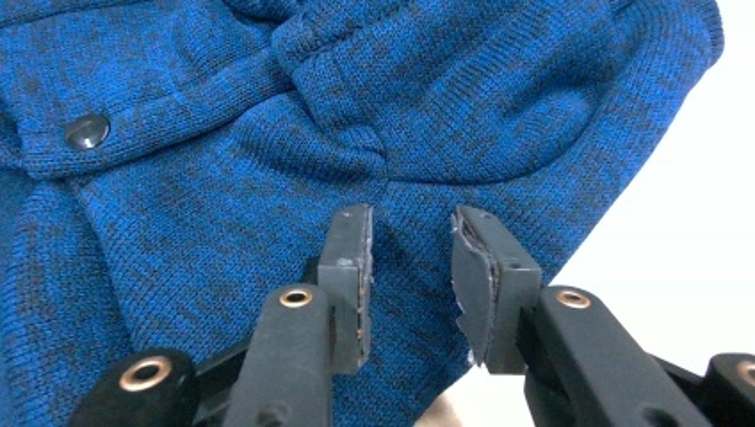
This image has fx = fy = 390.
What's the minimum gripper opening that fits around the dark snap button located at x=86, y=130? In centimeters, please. 1.1
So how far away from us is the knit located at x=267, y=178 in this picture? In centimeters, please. 10.0
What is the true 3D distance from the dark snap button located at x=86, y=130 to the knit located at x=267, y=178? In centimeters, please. 4.8
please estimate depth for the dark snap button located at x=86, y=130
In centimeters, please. 9.8
